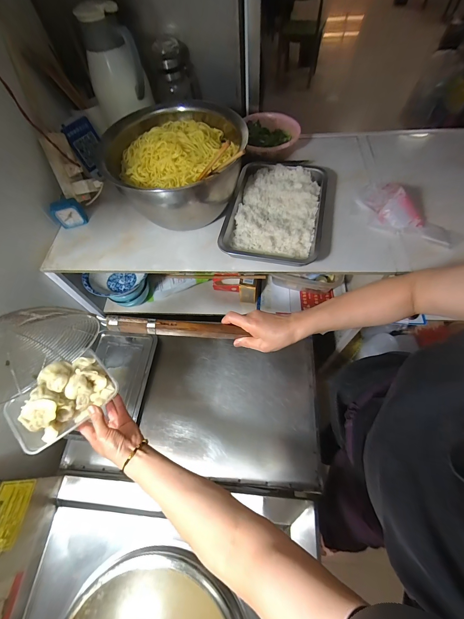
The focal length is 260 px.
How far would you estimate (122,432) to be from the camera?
0.434 meters

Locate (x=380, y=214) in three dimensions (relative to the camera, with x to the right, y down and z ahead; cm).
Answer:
(32.3, -20.6, 56.6)

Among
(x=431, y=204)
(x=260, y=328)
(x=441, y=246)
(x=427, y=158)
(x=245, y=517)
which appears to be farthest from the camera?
(x=427, y=158)

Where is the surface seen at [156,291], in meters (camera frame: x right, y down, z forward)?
(-0.240, -0.058, 0.828)

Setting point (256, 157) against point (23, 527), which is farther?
point (256, 157)

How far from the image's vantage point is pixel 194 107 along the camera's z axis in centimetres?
60.7

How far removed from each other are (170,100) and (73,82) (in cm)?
24.0

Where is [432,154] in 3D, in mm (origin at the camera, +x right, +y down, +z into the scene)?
(545, -421, 709)

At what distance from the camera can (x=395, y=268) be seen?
54.1 cm

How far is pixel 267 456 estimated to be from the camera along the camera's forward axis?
0.622 m

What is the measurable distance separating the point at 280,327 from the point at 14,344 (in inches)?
16.53

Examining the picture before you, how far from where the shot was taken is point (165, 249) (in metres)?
0.604

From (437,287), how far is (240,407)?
499 millimetres

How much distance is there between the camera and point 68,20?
0.578 metres

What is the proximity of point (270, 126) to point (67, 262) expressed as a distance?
0.674 m

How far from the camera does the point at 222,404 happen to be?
67.8cm

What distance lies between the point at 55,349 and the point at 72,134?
53.9 centimetres

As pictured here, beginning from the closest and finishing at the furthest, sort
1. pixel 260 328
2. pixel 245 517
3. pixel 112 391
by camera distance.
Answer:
pixel 245 517
pixel 260 328
pixel 112 391

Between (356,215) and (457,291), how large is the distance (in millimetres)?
349

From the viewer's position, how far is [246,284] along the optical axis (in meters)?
0.726

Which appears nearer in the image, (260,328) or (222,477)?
(260,328)

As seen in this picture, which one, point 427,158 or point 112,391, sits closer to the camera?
point 112,391

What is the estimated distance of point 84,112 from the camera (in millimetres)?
667
